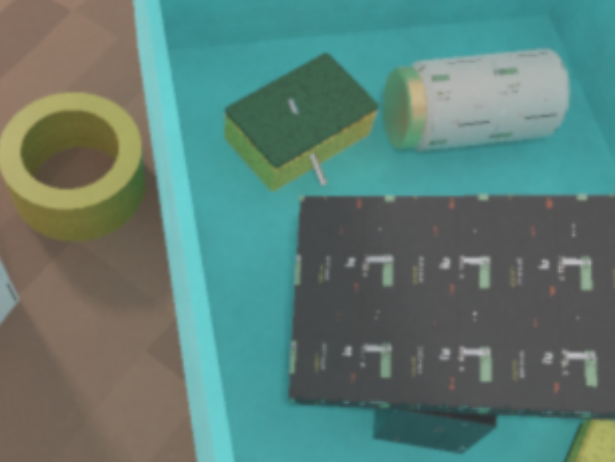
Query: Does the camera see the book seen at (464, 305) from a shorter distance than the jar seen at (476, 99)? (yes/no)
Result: yes
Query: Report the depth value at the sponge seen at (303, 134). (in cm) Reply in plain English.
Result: Maybe 61.3 cm.
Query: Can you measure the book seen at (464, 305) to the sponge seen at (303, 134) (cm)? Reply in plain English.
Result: Approximately 21.3 cm.
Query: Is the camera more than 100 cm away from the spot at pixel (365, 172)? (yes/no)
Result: no
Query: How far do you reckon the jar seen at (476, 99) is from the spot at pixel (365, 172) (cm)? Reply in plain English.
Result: The distance is about 10.3 cm.
